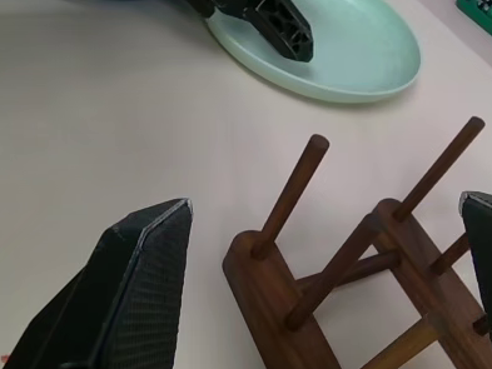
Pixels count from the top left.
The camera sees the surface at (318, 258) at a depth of 0.266 m.
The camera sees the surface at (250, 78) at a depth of 0.350 m.
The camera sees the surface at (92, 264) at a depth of 0.073 m.
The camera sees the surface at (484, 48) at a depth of 0.521 m.
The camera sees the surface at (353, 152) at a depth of 0.331 m.
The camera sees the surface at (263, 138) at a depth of 0.314 m.
